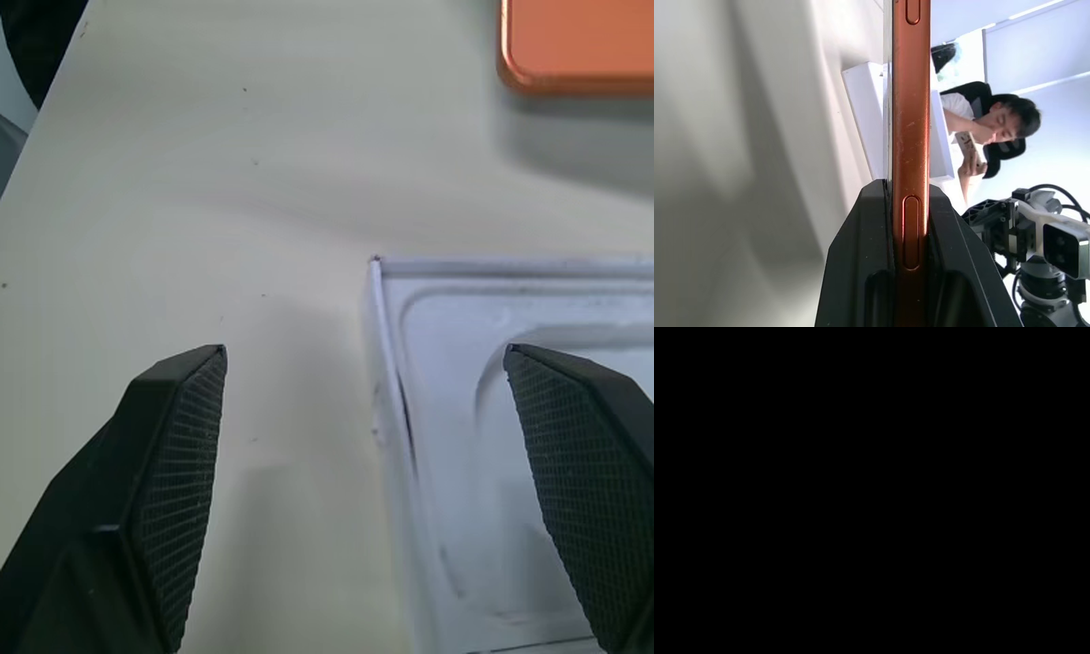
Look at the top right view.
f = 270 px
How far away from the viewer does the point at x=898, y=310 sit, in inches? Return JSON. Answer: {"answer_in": 2.6}
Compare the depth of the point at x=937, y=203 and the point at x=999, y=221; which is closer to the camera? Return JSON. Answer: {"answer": "point at x=937, y=203"}
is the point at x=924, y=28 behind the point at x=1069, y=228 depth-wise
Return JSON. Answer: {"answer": false}
